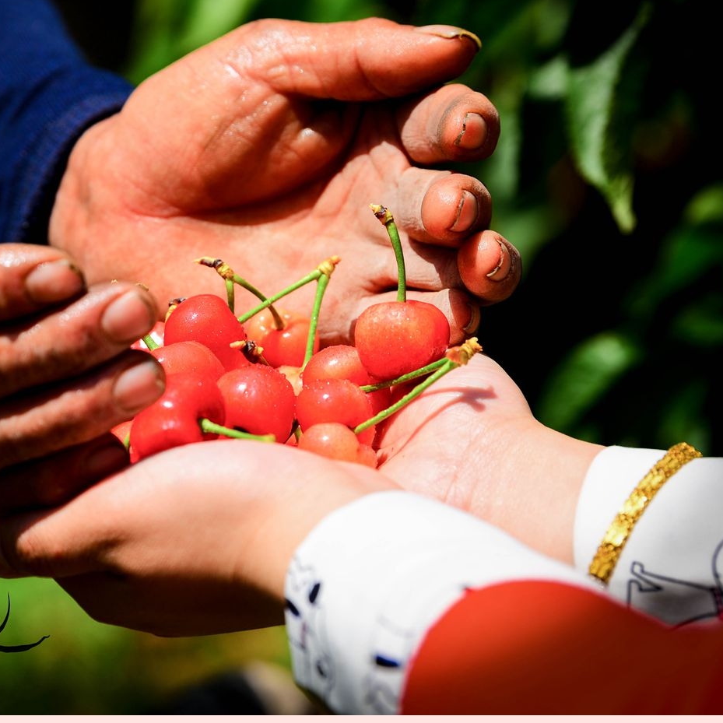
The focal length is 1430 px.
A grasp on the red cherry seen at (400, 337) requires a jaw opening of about 25 millimetres.
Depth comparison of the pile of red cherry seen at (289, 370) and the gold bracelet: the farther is the pile of red cherry.
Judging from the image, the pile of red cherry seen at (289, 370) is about 101 millimetres long.
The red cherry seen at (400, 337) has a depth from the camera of 388 millimetres.
